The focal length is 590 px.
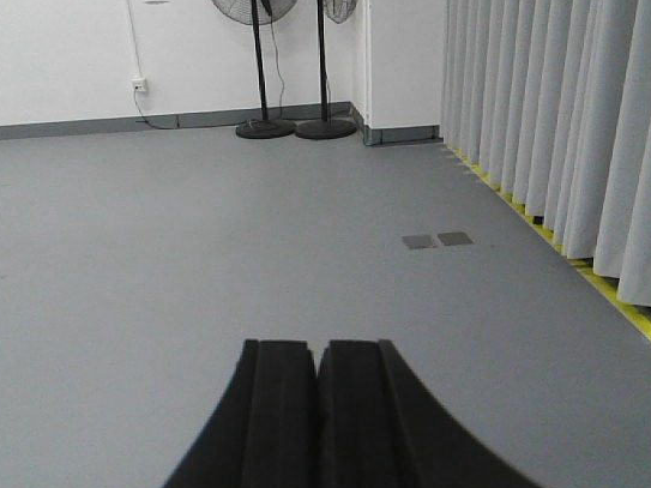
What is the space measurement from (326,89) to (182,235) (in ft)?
6.481

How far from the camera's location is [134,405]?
1524 millimetres

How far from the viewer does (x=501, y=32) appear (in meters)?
2.493

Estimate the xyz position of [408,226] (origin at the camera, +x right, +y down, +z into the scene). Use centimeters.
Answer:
(33.7, -7.4, 242.4)

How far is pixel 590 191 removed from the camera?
1.882m

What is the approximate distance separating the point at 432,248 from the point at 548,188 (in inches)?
18.29

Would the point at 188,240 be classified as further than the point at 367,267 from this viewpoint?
Yes

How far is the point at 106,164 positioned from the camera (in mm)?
3397

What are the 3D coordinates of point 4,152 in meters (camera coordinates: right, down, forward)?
(-2.018, -0.574, 3.713)

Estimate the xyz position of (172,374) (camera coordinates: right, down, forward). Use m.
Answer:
(-0.417, 0.356, 1.627)

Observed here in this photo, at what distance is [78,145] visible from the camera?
3.797 meters

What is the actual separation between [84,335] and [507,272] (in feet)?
4.540

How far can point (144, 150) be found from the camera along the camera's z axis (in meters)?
3.608

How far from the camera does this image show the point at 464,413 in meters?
1.440

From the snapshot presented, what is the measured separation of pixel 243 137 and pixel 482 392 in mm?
2652

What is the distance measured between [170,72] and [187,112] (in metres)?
0.280

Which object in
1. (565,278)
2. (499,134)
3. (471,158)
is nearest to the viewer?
(565,278)

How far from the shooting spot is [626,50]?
1.702 meters

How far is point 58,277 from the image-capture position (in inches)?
85.52

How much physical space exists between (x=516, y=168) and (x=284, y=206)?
1008mm

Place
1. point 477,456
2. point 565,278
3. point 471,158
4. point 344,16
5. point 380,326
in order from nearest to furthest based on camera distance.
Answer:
point 477,456 < point 380,326 < point 565,278 < point 471,158 < point 344,16

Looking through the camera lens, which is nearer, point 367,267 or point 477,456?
point 477,456

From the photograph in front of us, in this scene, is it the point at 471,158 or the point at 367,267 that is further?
the point at 471,158
